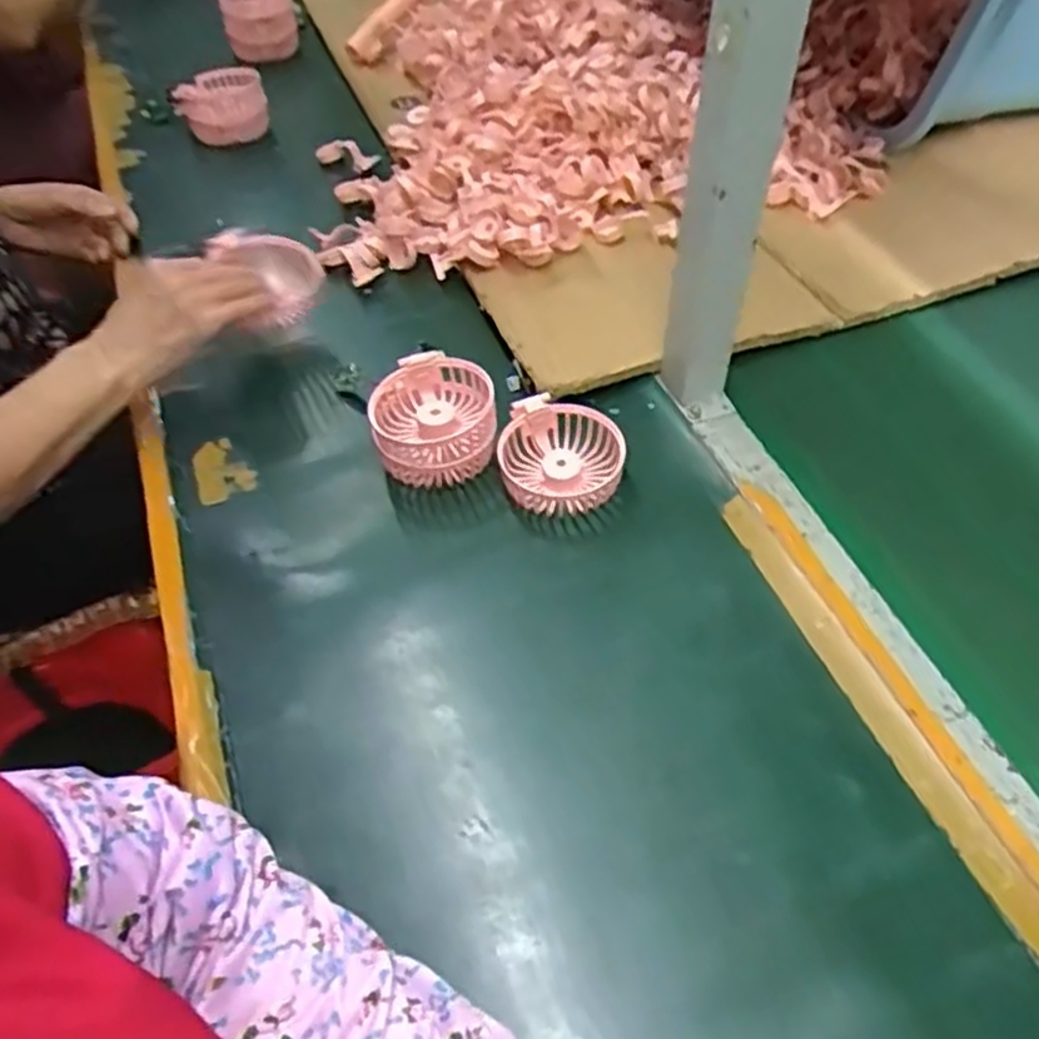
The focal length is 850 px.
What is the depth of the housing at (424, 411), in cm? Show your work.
Endpoints: (432, 350), (432, 488)
Real size: about 10.4 cm
Apparent size = 488 - 350 = 138 px
Depth = focal length * real size / apparent size = 850 * 10.4 / 138 = 64.1 cm
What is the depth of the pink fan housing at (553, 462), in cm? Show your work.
Endpoints: (496, 455), (627, 455)
Real size: about 9.7 cm
Apparent size = 627 - 496 = 131 px
Depth = focal length * real size / apparent size = 850 * 9.7 / 131 = 62.9 cm
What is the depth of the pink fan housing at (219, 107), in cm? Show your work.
Endpoints: (172, 104), (268, 104)
Real size: about 10.1 cm
Apparent size = 268 - 172 = 96 px
Depth = focal length * real size / apparent size = 850 * 10.1 / 96 = 89.4 cm
